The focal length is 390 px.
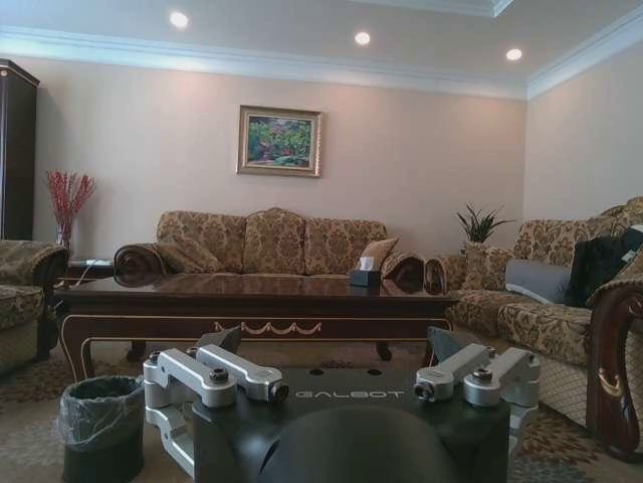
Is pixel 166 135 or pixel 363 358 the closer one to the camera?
pixel 363 358

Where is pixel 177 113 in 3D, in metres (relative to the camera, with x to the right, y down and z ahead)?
(-1.269, -1.194, 3.580)

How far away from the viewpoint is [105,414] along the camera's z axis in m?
1.097

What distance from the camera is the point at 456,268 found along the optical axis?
264.4cm

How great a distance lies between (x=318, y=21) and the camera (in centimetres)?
314.0

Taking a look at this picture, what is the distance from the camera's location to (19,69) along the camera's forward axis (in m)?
3.115

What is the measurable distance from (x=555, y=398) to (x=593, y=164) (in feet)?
7.864

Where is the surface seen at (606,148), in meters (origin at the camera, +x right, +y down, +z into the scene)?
(2.313, -0.758, 3.092)

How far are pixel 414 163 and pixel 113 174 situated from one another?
2.829 m

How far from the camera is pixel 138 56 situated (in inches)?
138.70

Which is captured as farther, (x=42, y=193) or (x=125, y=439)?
(x=42, y=193)

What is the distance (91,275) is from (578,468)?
2.861m

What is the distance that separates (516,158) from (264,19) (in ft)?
9.210

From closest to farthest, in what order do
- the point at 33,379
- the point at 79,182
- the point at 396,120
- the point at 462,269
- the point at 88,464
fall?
the point at 88,464
the point at 33,379
the point at 462,269
the point at 79,182
the point at 396,120

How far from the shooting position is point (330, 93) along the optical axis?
3.770 m

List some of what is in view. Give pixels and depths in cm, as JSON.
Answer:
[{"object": "table", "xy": [251, 296], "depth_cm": 160.9}, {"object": "bin", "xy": [100, 423], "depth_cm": 109.3}]

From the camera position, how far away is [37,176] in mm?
3424

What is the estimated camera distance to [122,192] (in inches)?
138.75
